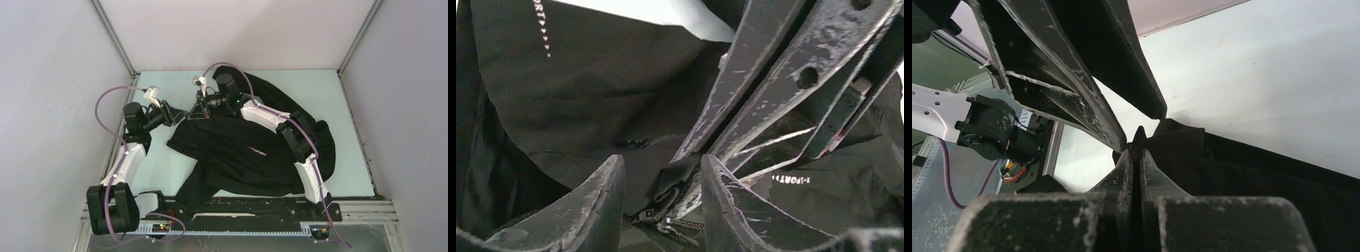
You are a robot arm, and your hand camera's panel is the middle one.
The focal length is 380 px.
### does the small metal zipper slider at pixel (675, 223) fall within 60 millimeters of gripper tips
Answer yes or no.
yes

